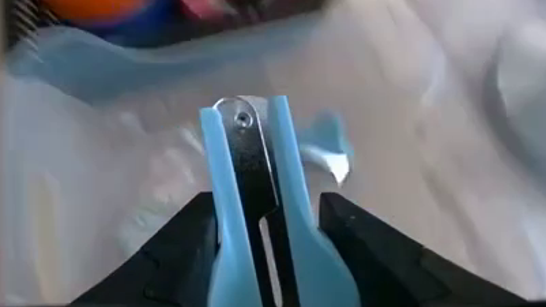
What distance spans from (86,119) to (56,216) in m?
0.051

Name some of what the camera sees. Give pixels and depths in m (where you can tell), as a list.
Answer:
- clear container (101, 173)
- light-blue staple remover (262, 209): 0.095 m

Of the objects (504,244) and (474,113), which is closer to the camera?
(504,244)

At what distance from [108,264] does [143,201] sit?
1.25 inches

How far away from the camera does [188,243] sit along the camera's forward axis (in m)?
0.077

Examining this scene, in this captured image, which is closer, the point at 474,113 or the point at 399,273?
the point at 399,273

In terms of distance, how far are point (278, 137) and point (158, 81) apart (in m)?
0.128

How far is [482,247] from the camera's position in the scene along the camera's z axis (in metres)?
0.202

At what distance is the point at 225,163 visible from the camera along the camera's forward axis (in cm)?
9.4

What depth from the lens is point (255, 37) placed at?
0.628 ft

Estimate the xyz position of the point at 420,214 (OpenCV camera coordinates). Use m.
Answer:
(0.065, 0.027, 0.206)

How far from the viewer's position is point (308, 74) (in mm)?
231

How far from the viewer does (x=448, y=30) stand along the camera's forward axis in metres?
0.243

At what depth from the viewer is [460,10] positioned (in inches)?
9.75

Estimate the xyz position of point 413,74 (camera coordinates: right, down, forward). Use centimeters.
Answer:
(7.1, -4.1, 23.3)

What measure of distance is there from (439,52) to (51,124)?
0.206 m

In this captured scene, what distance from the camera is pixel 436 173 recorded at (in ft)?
0.700

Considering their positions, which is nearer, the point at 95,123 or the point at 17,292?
the point at 17,292
